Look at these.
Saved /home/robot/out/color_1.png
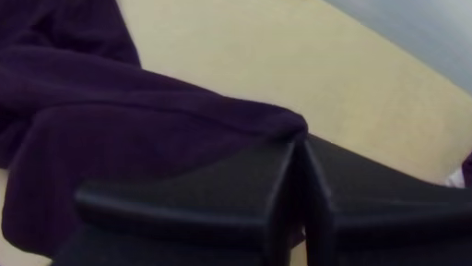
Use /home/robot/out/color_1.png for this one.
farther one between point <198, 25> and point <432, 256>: point <198, 25>
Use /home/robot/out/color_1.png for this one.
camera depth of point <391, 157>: 295 mm
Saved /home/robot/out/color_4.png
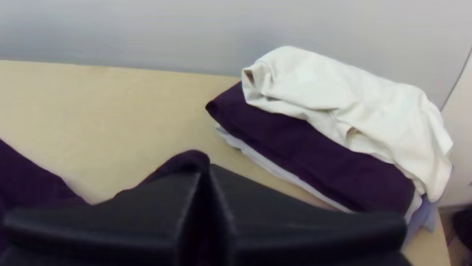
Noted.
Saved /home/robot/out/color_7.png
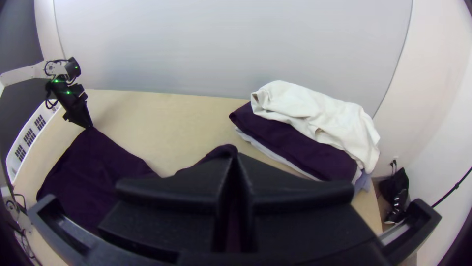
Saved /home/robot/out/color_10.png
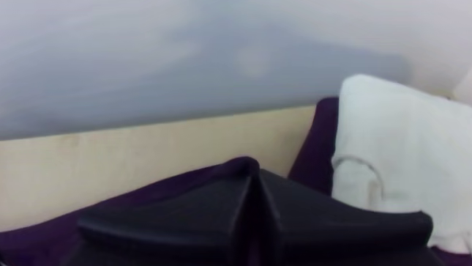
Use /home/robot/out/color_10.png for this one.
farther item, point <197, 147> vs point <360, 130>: point <197, 147>
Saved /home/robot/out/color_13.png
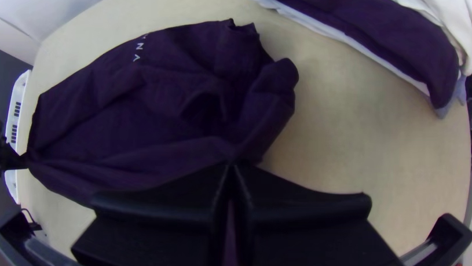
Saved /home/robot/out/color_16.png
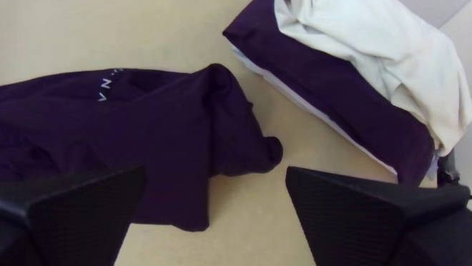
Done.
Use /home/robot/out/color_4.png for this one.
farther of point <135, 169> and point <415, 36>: point <415, 36>
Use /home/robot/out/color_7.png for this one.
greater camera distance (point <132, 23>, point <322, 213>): point <132, 23>
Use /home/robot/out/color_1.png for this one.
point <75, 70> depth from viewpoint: 270 mm
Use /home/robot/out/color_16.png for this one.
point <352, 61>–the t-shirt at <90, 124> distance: 264 mm
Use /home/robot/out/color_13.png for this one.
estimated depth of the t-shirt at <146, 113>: 239 mm
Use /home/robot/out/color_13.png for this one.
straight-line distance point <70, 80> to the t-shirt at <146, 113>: 236 mm
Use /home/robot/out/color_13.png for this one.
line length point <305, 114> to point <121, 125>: 241 mm
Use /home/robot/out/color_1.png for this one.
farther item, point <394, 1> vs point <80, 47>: point <394, 1>
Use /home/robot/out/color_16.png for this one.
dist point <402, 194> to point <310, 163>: 241 mm
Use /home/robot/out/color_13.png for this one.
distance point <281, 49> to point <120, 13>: 348 mm
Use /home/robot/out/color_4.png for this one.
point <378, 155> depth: 305 mm
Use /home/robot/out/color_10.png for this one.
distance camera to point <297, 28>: 348 mm
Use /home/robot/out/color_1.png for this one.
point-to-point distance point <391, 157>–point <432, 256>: 289 mm
